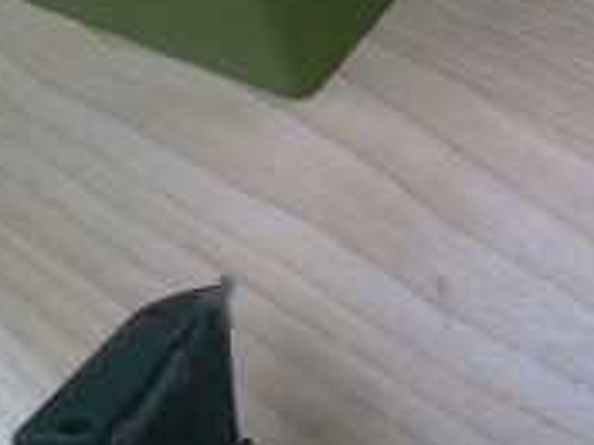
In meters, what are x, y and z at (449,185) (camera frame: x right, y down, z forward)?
(0.028, -0.007, 0.132)

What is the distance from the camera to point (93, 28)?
179mm

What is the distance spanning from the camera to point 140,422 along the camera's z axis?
0.07 meters

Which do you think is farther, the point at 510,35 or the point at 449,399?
the point at 510,35

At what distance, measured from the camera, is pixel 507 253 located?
122mm

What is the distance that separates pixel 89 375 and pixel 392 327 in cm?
5.8

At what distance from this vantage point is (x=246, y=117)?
153mm

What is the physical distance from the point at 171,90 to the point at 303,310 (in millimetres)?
62

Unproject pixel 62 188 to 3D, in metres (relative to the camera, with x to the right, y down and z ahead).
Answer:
(-0.044, -0.006, 0.152)

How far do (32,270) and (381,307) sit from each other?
6.5cm

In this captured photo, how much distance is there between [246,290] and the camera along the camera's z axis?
0.13 meters

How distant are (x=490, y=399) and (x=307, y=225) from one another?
4.6cm

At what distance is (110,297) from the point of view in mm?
135

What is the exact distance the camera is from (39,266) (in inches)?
5.60

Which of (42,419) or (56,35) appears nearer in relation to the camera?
(42,419)

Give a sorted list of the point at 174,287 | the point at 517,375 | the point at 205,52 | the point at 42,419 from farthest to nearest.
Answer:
1. the point at 205,52
2. the point at 174,287
3. the point at 517,375
4. the point at 42,419

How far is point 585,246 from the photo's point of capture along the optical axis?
0.390 feet

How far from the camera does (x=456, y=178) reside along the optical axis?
0.13 metres

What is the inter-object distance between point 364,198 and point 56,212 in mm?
59

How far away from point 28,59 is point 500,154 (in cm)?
10.7

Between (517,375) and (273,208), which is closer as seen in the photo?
(517,375)

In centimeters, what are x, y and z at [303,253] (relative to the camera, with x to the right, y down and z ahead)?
(0.2, 0.5, 13.1)

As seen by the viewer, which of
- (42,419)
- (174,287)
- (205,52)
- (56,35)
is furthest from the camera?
(56,35)
